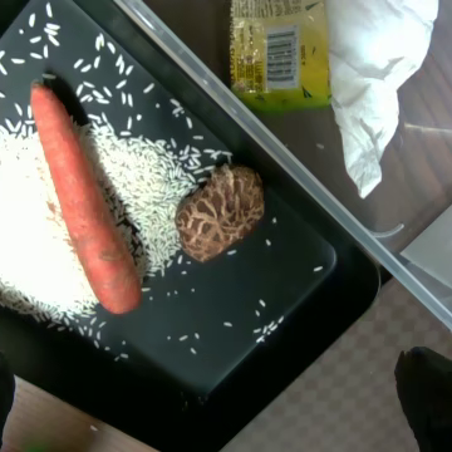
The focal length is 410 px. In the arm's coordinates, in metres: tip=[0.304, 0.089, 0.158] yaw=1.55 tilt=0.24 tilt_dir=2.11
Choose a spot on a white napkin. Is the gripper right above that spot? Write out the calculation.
White napkin: pixel (381, 29)
Spot straight below the gripper: (149, 194)
Error right in the picture ≈ 0.124 m
Error up in the picture ≈ 0.094 m
Picture right, in the arm's axes = (cos(yaw), sin(yaw)) = (cos(1.55), sin(1.55)) = (0.021, 1.000)
Picture up, in the arm's axes = (-sin(yaw), cos(yaw)) = (-1.000, 0.021)
Move = error right × picture right + error up × picture up = 0.124 × (0.021, 1.000) + 0.094 × (-1.000, 0.021) = (-0.091, 0.126) m
Target = tip + move = (0.304, 0.089) + (-0.091, 0.126) = (0.213, 0.215) m
Distance to move = √((-0.091)² + 0.126²) = 0.155 m
Lined up (within 0.02 m)? 0.155 ≥ 0.02, so no
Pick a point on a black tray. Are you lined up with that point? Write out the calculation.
Black tray: pixel (180, 397)
Spot straight below the gripper: (149, 194)
Error right in the picture ≈ 0.017 m
Error up in the picture ≈ -0.161 m
Picture right, in the arm's axes = (cos(yaw), sin(yaw)) = (cos(1.55), sin(1.55)) = (0.021, 1.000)
Picture up, in the arm's axes = (-sin(yaw), cos(yaw)) = (-1.000, 0.021)
Move = error right × picture right + error up × picture up = 0.017 × (0.021, 1.000) + (-0.161) × (-1.000, 0.021) = (0.161, 0.014) m
Target = tip + move = (0.304, 0.089) + (0.161, 0.014) = (0.465, 0.103) m
Distance to move = √(0.161² + 0.014²) = 0.162 m
Lined up (within 0.02 m)? 0.162 ≥ 0.02, so no
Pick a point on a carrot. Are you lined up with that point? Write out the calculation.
Carrot: pixel (104, 256)
Spot straight below the gripper: (149, 194)
Error right in the picture ≈ -0.028 m
Error up in the picture ≈ -0.029 m
Picture right, in the arm's axes = (cos(yaw), sin(yaw)) = (cos(1.55), sin(1.55)) = (0.021, 1.000)
Picture up, in the arm's axes = (-sin(yaw), cos(yaw)) = (-1.000, 0.021)
Move = error right × picture right + error up × picture up = -0.028 × (0.021, 1.000) + (-0.029) × (-1.000, 0.021) = (0.028, -0.029) m
Target = tip + move = (0.304, 0.089) + (0.028, -0.029) = (0.332, 0.060) m
Distance to move = √(0.028² + (-0.029)²) = 0.040 m
Lined up (within 0.02 m)? 0.040 ≥ 0.02, so no
